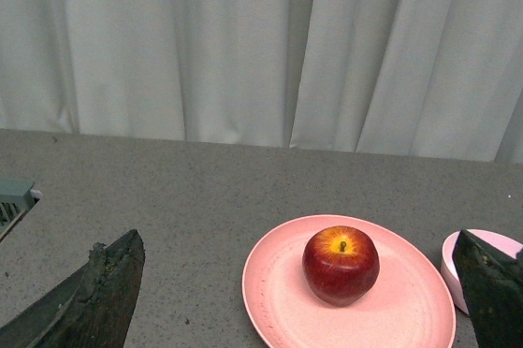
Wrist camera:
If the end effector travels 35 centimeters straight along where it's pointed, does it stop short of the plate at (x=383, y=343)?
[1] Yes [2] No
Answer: [2]
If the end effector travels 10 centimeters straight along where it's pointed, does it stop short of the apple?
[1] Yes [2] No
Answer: [1]
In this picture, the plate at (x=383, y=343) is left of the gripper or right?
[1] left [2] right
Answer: [2]
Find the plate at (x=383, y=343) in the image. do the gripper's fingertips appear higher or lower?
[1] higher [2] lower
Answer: [1]
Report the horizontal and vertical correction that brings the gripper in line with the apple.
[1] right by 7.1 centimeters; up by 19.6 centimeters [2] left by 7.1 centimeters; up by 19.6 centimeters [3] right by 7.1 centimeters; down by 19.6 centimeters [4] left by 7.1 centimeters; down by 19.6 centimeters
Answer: [3]
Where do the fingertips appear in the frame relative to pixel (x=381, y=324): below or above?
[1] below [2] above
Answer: [2]
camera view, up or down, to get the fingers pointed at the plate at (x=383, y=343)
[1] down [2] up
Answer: [1]
